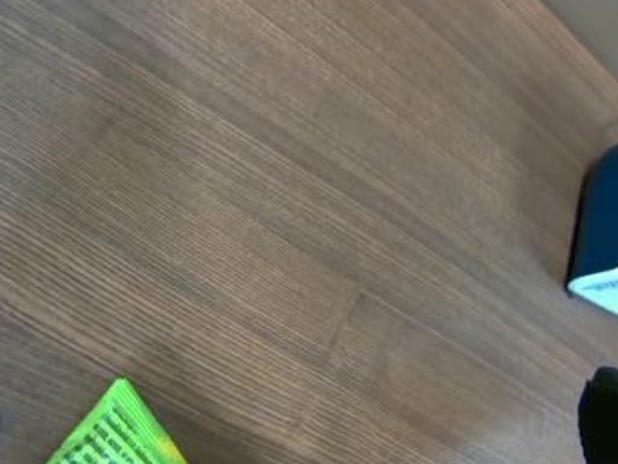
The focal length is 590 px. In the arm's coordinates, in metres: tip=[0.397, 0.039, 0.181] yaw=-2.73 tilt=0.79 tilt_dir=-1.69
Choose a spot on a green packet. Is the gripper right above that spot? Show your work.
Green packet: at (118, 443)
Where the gripper would land: (88, 343)
Offset right in the picture: about 0.010 m
Offset up in the picture: about -0.038 m
Picture right, in the arm's axes = (cos(yaw), sin(yaw)) = (cos(-2.73), sin(-2.73)) = (-0.916, -0.400)
Picture up, in the arm's axes = (-sin(yaw), cos(yaw)) = (0.400, -0.916)
Move = offset right * picture right + offset up * picture up = 0.010 * (-0.916, -0.400) + (-0.038) * (0.400, -0.916) = (-0.024, 0.031) m
Goal = tip + move = (0.397, 0.039) + (-0.024, 0.031) = (0.373, 0.070) m
Length of the move = sqrt((-0.024)^2 + 0.031^2) = 0.039 m
Lined up (within 0.02 m)? 0.039 >= 0.02, so no
